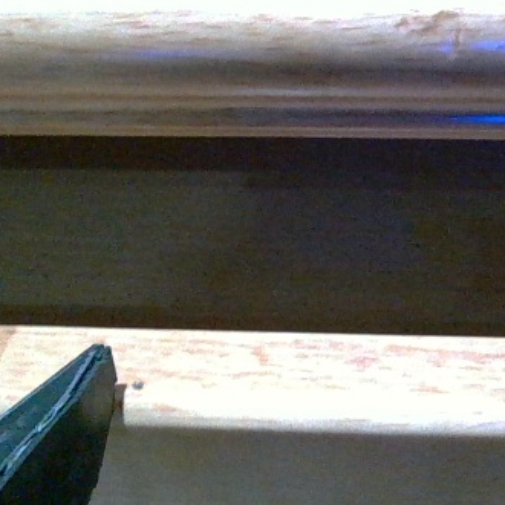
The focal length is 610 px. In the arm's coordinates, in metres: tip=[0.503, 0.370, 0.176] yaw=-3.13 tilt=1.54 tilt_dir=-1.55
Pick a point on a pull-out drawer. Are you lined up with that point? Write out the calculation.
Pull-out drawer: pixel (354, 424)
Going straight down, the gripper lands at: (356, 400)
Offset right in the image ≈ -0.001 m
Offset up in the image ≈ -0.004 m
Image right, in the arm's axes = (cos(yaw), sin(yaw)) = (cos(-3.13), sin(-3.13)) = (-1.000, -0.012)
Image up, in the arm's axes = (-sin(yaw), cos(yaw)) = (0.012, -1.000)
Move = offset right · image right + offset up · image up = -0.001 · (-1.000, -0.012) + (-0.004) · (0.012, -1.000) = (0.001, 0.004) m
Target = tip + move = (0.503, 0.370) + (0.001, 0.004) = (0.504, 0.374) m
Length of the move = √(0.001² + 0.004²) = 0.004 m
Lined up (within 0.02 m)? 0.004 < 0.02, so yes
